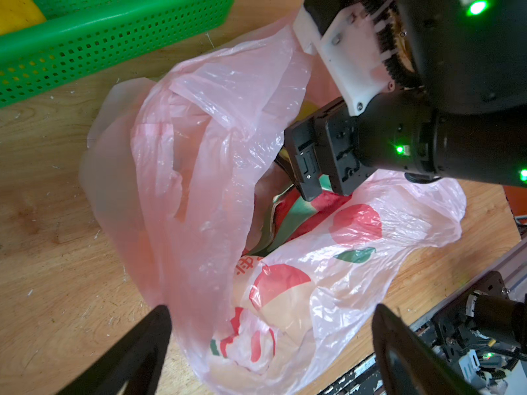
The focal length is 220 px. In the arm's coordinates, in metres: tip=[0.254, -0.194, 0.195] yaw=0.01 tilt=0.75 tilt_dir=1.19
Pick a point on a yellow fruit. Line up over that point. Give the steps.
Yellow fruit: at (8, 19)
Where the gripper would land: (214, 270)
Error right in the image ~ -0.177 m
Error up in the image ~ 0.189 m
Image right, in the arm's axes = (cos(yaw), sin(yaw)) = (cos(0.01), sin(0.01)) = (1.000, 0.010)
Image up, in the arm's axes = (-sin(yaw), cos(yaw)) = (-0.010, 1.000)
Move = error right * image right + error up * image up = -0.177 * (1.000, 0.010) + 0.189 * (-0.010, 1.000) = (-0.179, 0.187) m
Goal = tip + move = (0.254, -0.194) + (-0.179, 0.187) = (0.075, -0.007) m
Length of the move = sqrt((-0.179)**2 + 0.187**2) = 0.259 m
Lined up to begin with (within 0.02 m)? 0.259 >= 0.02, so no
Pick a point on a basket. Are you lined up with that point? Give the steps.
Basket: at (92, 35)
Where the gripper would land: (214, 270)
Error right in the image ~ -0.117 m
Error up in the image ~ 0.181 m
Image right, in the arm's axes = (cos(yaw), sin(yaw)) = (cos(0.01), sin(0.01)) = (1.000, 0.010)
Image up, in the arm's axes = (-sin(yaw), cos(yaw)) = (-0.010, 1.000)
Move = error right * image right + error up * image up = -0.117 * (1.000, 0.010) + 0.181 * (-0.010, 1.000) = (-0.119, 0.180) m
Goal = tip + move = (0.254, -0.194) + (-0.119, 0.180) = (0.135, -0.014) m
Length of the move = sqrt((-0.119)**2 + 0.180**2) = 0.216 m
Lined up (within 0.02 m)? 0.216 >= 0.02, so no
